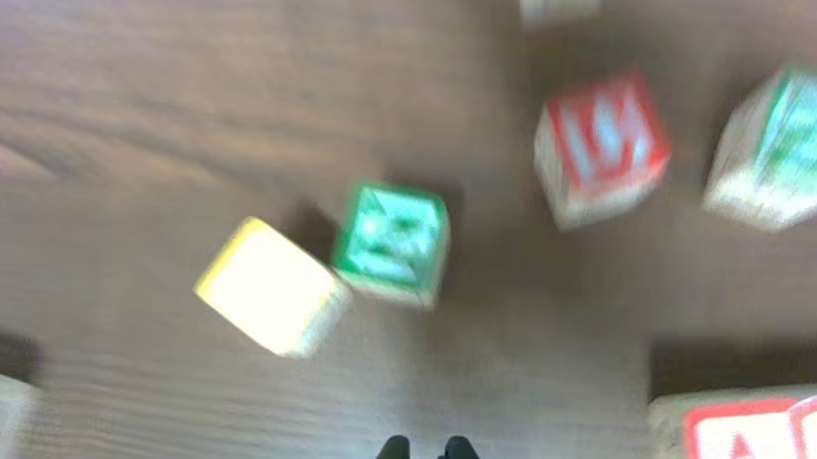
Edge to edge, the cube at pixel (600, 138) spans 4.1cm.
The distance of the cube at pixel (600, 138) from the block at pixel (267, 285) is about 11.0cm.
